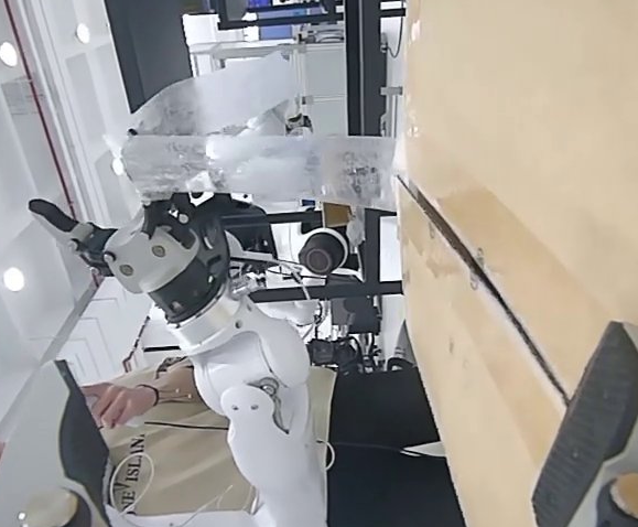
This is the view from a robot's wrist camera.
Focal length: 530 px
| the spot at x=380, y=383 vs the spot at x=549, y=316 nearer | The spot at x=549, y=316 |
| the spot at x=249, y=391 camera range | 49.7 cm |
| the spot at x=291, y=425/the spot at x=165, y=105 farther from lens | The spot at x=291, y=425 |
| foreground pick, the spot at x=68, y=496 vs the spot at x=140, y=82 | The spot at x=68, y=496 |
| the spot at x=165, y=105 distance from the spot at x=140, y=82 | 39.5 cm |
